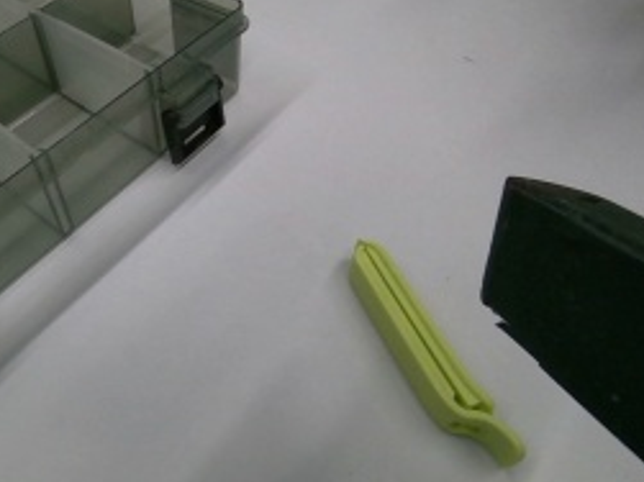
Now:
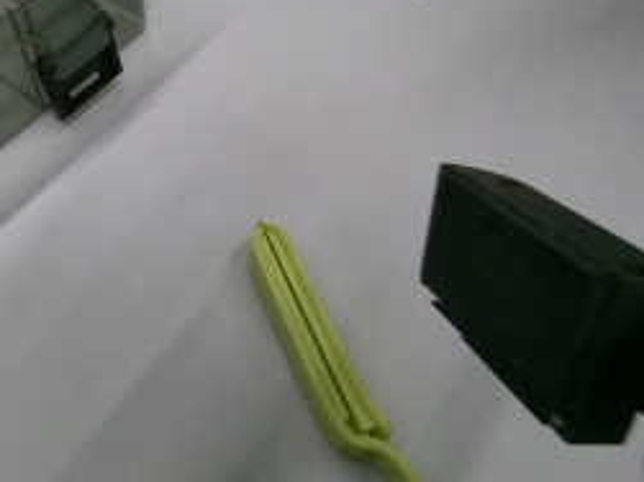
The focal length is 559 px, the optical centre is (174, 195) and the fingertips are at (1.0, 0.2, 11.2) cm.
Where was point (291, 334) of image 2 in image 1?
[396, 327]
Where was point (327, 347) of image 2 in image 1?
[428, 336]
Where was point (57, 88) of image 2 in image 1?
[177, 136]
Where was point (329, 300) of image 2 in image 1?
[425, 301]
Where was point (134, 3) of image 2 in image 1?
[231, 70]
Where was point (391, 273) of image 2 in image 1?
[473, 283]
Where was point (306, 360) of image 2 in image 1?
[412, 346]
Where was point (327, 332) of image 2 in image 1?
[426, 325]
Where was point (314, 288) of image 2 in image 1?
[412, 291]
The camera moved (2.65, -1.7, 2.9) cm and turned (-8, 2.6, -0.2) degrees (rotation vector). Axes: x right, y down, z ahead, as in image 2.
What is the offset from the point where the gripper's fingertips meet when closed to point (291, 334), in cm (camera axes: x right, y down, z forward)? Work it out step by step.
Same point in image 1: (396, 327)
Lens distortion: small
With the camera's turn undone = (396, 327) rotated by (8, -2.6, 0.2) degrees = (362, 246)
Parallax in y = 246 - 334 = -88 px
Pixels from centre = 246 - 195 = 51 px
Depth = (focal length * move down - pixels from centre * move ahead) / parallax = (559 * (-1.7) - 51 * 2.9) / (-88) = (-950.3 - 147.9) / (-88) = -1098.2 / (-88) = 12.5 cm
Right of the camera = (x - centre x) * depth / focal length = (291 - 174) * 12.5 / 559 = 2.6 cm
Down from the camera = (y - centre y) * depth / focal length = (334 - 195) * 12.5 / 559 = 3.1 cm
From the fingertips = (right, down, depth) - fingertips = (2.6, 3.1, 12.5) - (1.0, 0.2, 11.2) = (1.6, 2.9, 1.3) cm
Between the fingers? no
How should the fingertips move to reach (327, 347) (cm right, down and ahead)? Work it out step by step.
Same point in image 1: (428, 336)
Lens distortion: small
With the camera's turn undone = (428, 336) rotated by (8, -2.6, 0.2) degrees = (392, 254)
Parallax in y = 254 - 347 = -93 px
Pixels from centre = 254 - 195 = 59 px
Depth = (focal length * move down - pixels from centre * move ahead) / parallax = (559 * (-1.7) - 59 * 2.9) / (-93) = (-950.3 - 171.1) / (-93) = -1121.4 / (-93) = 12.1 cm
Right of the camera = (x - centre x) * depth / focal length = (327 - 174) * 12.1 / 559 = 3.3 cm
Down from the camera = (y - centre y) * depth / focal length = (347 - 195) * 12.1 / 559 = 3.3 cm
From the fingertips = (right, down, depth) - fingertips = (3.3, 3.3, 12.1) - (1.0, 0.2, 11.2) = (2.3, 3.1, 0.9) cm
Between the fingers? no
